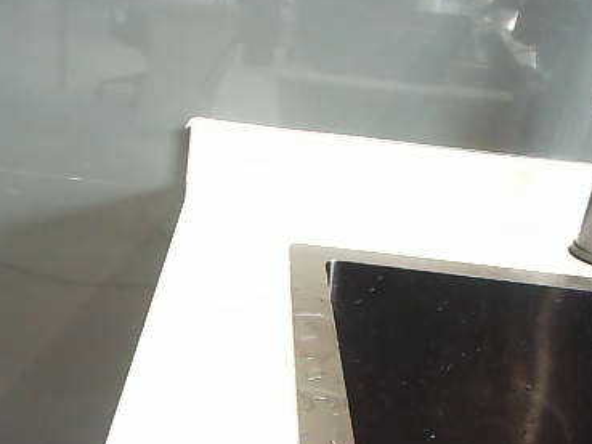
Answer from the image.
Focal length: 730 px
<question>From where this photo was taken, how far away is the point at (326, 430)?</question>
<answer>31.4 centimetres.</answer>
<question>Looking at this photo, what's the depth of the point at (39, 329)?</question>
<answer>70.0 centimetres.</answer>
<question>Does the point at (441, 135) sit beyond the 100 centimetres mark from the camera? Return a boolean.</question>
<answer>False</answer>
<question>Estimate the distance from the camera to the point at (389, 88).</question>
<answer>62.7 centimetres.</answer>
